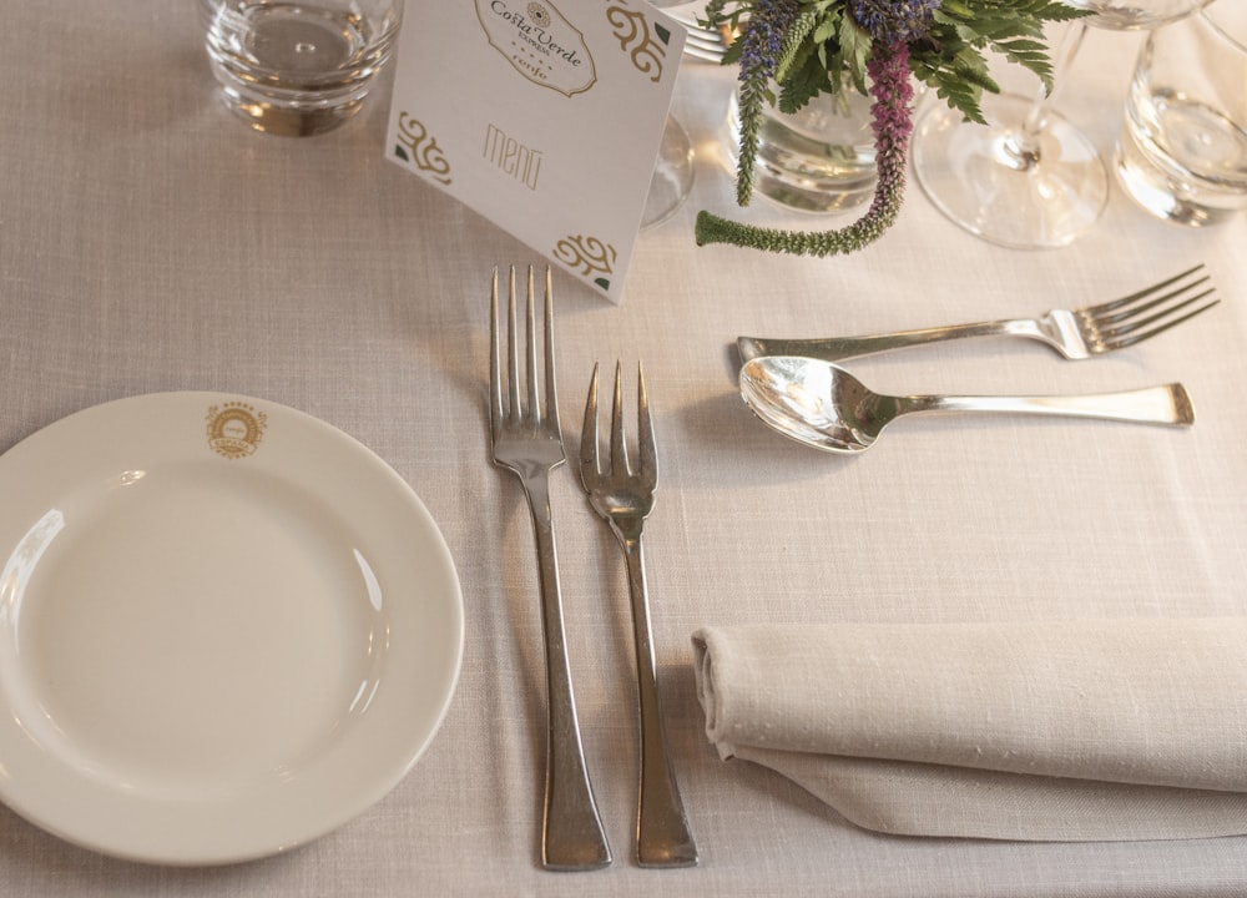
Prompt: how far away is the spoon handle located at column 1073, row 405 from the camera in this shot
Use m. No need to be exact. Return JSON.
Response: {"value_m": 0.75}

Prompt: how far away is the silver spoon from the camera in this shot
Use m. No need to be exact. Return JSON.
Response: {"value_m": 0.72}

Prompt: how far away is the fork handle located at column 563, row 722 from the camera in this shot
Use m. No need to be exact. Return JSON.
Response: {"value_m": 0.61}

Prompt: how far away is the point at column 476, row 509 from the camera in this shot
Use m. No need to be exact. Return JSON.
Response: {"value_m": 0.66}

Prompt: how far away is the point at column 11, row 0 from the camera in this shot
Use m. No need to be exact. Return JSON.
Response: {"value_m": 0.77}

